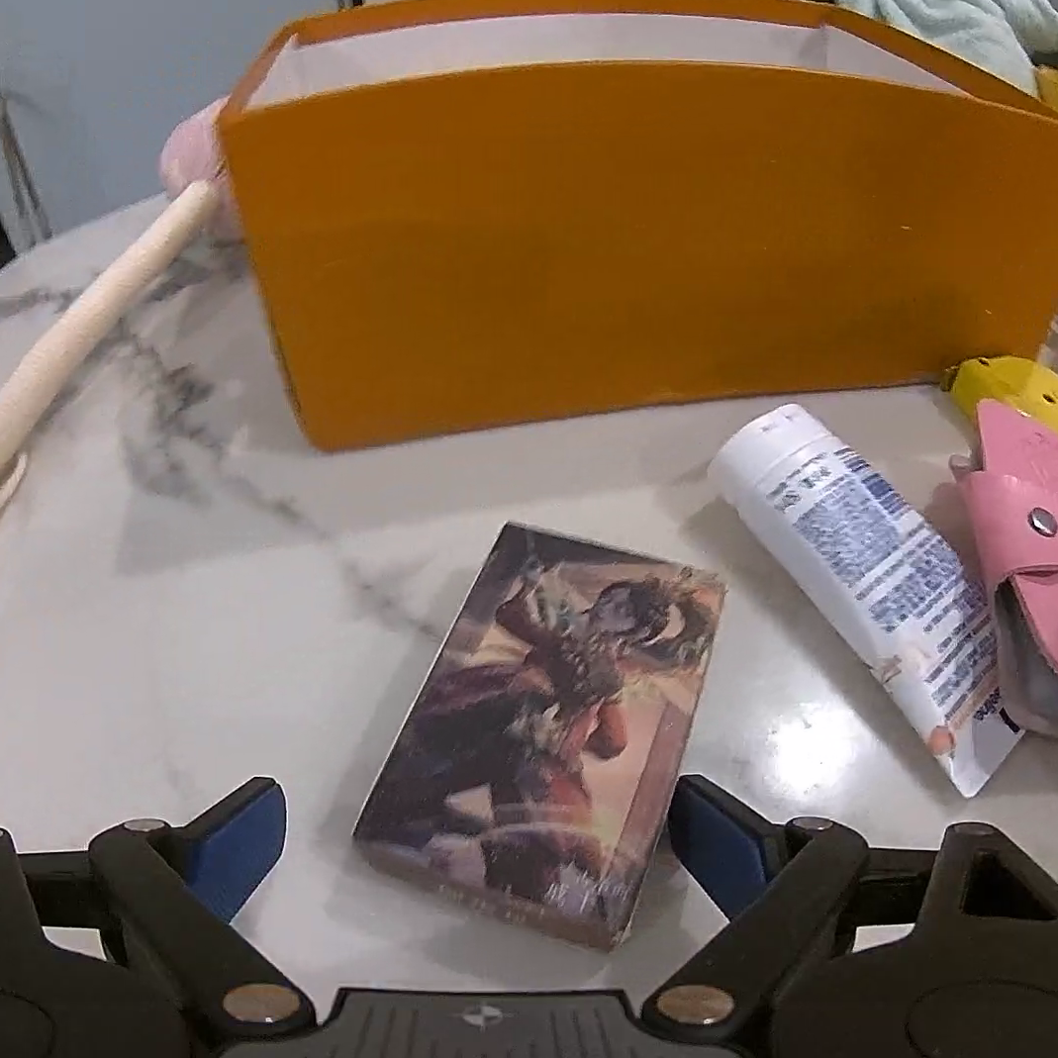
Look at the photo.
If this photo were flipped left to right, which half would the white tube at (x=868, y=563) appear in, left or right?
left

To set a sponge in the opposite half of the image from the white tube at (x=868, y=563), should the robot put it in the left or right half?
left

